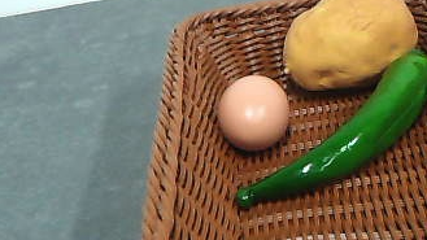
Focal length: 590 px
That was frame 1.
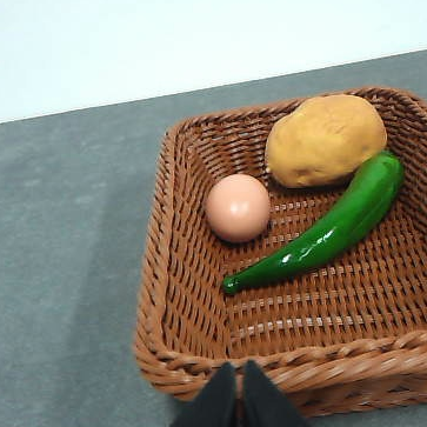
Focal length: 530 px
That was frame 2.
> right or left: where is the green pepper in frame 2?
right
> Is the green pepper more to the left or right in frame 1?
right
